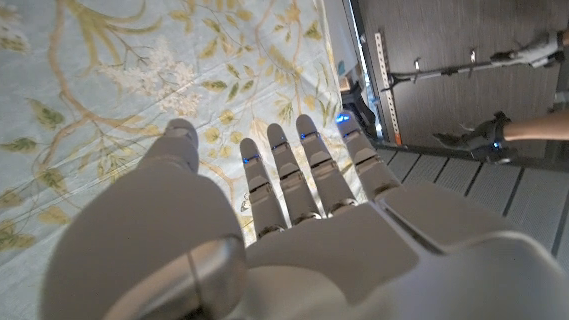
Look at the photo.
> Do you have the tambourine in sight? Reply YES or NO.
NO
> Find the flowered curtain. Give the pixel, then the depth in mm.
(x=90, y=103), 358 mm
